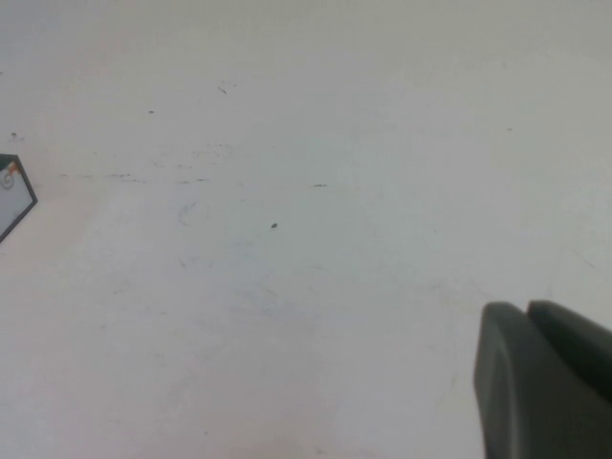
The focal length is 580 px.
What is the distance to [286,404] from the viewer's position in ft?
0.899

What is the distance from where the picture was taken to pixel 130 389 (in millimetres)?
269

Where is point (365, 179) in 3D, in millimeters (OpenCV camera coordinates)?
(41, -41, 382)

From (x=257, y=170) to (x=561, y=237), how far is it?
195 mm

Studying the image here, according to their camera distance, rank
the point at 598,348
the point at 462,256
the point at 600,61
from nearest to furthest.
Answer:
the point at 598,348 < the point at 462,256 < the point at 600,61

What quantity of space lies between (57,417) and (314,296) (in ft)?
0.451

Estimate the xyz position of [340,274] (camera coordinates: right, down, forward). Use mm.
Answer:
(21, 19, 325)

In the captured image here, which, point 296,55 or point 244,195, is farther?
point 296,55

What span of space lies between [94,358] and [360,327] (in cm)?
13.3

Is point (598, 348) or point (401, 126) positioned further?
point (401, 126)

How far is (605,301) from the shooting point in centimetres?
30.7

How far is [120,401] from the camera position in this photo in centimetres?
26.5

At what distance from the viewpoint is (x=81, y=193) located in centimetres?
38.0

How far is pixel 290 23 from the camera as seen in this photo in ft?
1.859

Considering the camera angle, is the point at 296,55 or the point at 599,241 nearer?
the point at 599,241

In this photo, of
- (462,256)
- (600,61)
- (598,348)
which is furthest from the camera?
(600,61)

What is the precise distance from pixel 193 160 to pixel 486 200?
0.197 metres

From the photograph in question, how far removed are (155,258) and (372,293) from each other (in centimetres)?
12.6

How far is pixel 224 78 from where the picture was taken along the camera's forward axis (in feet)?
1.606

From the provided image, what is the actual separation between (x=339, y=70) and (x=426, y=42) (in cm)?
9.3

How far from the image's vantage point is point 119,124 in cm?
44.2

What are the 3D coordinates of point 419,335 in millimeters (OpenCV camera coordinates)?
(60, 49, 302)

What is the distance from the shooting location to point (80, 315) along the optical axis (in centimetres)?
30.6
